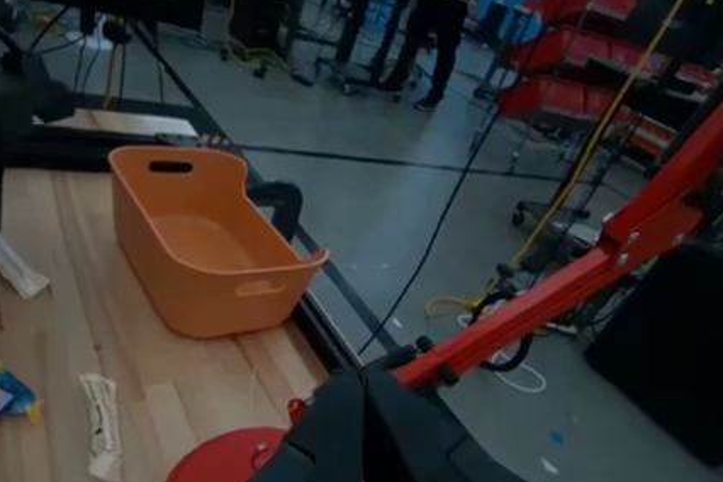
Q1. To center the gripper on the pale candy bar located at 106,457, go left or right?
A1. Left.

Q2. camera view, up or down, to get the fingers pointed at the pale candy bar located at 106,457
A2. Down.

Q3. How much reach is still needed along the approach axis to get level with the pale candy bar located at 106,457?
A3. 0.188 meters.

